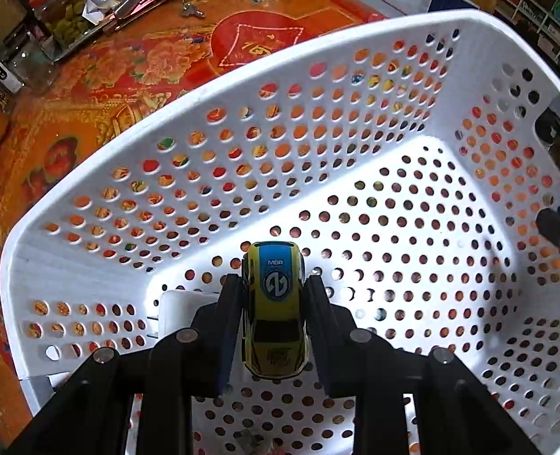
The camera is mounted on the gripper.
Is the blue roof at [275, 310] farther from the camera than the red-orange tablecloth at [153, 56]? No.
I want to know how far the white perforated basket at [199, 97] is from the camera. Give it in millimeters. 99
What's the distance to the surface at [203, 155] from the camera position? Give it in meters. 0.126
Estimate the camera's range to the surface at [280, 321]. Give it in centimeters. 10.4
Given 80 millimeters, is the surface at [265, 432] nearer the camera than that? No.
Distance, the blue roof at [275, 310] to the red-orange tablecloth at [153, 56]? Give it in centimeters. 37.5
